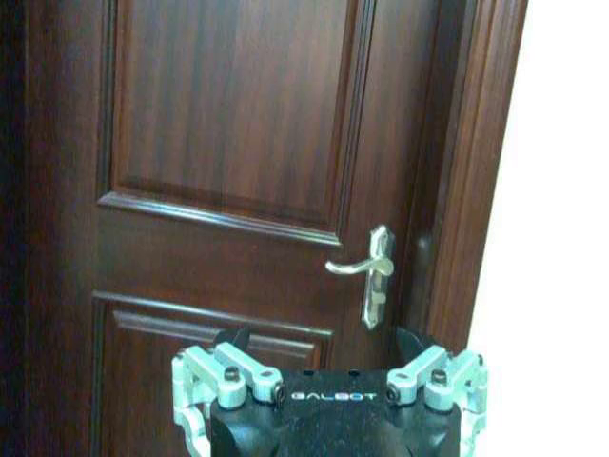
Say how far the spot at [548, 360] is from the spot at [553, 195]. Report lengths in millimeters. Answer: That's roughly 203 millimeters.
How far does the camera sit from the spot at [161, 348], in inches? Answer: About 22.6 inches.
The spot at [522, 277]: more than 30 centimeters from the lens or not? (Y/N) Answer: Y
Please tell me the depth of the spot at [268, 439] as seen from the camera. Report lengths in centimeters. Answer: Approximately 10.9 centimeters.
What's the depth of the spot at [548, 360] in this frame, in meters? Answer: It's roughly 0.504 meters from the lens.
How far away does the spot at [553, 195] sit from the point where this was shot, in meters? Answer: About 0.475 meters from the camera.
